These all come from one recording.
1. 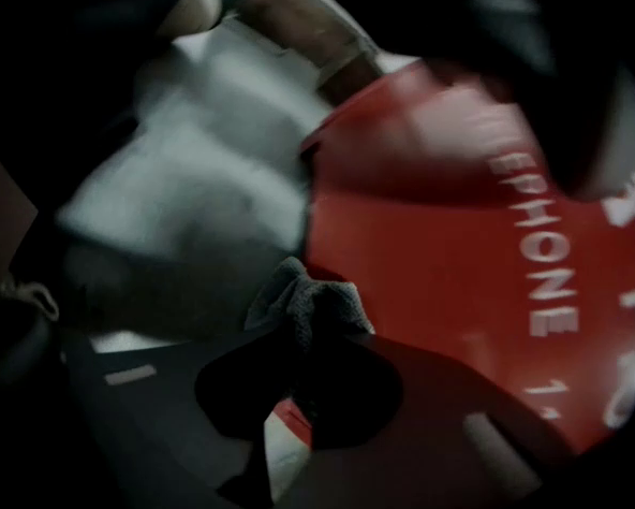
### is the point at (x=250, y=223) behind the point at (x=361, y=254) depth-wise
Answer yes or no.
Yes.

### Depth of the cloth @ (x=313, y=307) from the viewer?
10.3 cm.

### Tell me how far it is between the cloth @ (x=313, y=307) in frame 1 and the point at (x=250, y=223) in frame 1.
9.9 cm.

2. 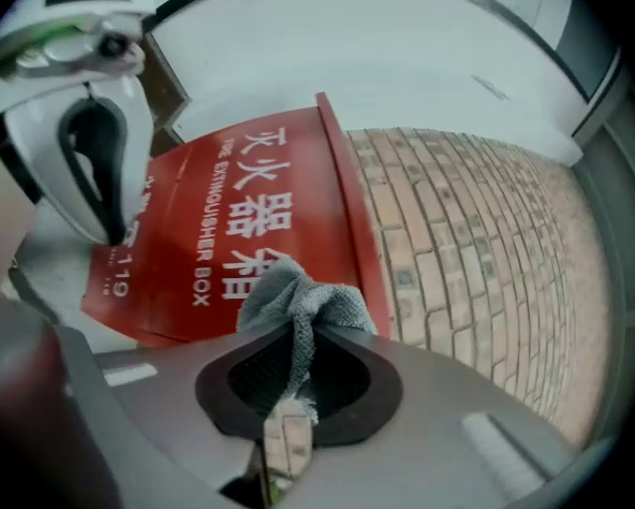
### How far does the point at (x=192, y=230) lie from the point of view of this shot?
15.4 cm.

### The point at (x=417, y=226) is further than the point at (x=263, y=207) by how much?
18.8 cm.

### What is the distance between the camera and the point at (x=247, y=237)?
14.4 cm.

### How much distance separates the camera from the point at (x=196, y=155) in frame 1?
11.6 cm.

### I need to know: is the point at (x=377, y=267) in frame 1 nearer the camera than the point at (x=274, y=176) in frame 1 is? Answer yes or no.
Yes.

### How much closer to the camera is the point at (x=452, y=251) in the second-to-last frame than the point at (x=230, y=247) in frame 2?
7.5 cm.

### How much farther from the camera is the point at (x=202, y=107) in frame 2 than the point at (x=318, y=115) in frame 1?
4.6 cm.

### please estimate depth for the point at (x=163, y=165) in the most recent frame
20.3 cm.

